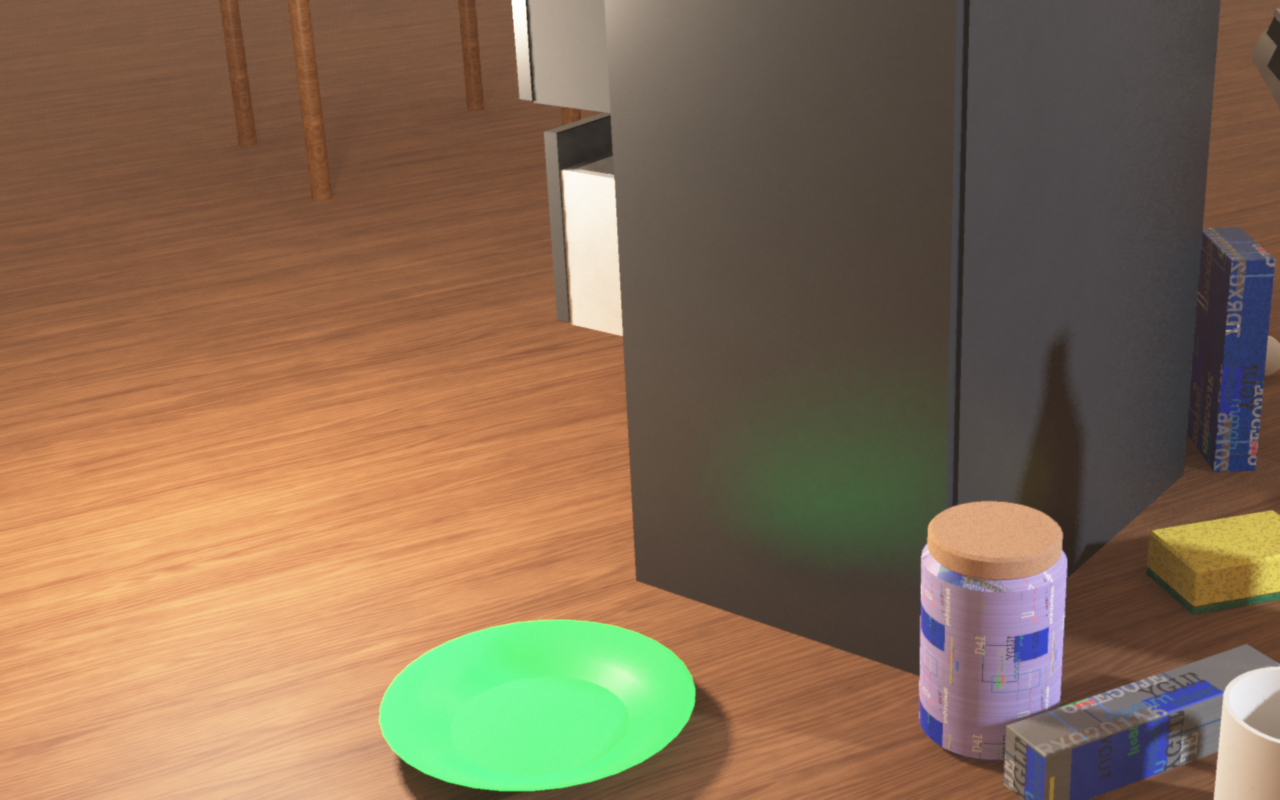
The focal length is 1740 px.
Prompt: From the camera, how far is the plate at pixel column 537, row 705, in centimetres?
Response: 116cm

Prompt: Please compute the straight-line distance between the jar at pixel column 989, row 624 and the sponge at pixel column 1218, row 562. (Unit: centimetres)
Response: 28cm

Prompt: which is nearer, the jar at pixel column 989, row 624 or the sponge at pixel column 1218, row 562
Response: the jar

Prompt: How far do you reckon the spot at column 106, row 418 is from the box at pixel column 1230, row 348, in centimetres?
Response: 103cm

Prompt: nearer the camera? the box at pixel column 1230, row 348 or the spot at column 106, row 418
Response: the box at pixel column 1230, row 348

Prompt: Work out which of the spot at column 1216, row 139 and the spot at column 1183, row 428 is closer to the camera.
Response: the spot at column 1183, row 428

